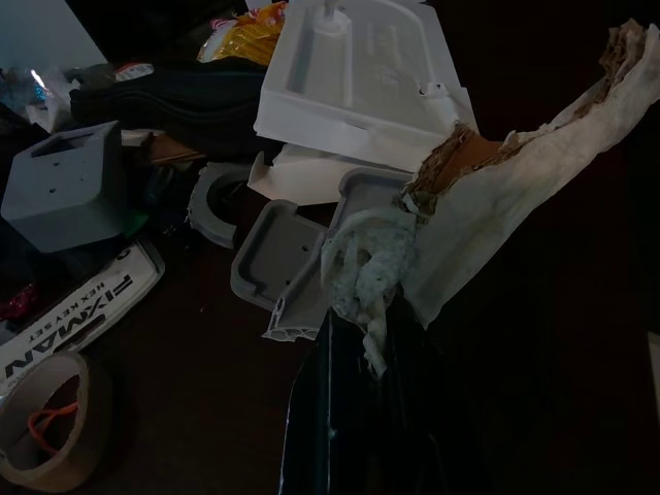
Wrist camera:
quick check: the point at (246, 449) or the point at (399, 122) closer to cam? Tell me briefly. The point at (246, 449) is the nearer one.
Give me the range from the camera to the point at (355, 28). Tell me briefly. 26.3 cm from the camera.
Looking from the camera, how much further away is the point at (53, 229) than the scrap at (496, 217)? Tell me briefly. The point at (53, 229) is farther by 9.6 cm.
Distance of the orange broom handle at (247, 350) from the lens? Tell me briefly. I can't tell, because I don't see any orange broom handle.
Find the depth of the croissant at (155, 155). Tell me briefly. There isn't a croissant in this view.
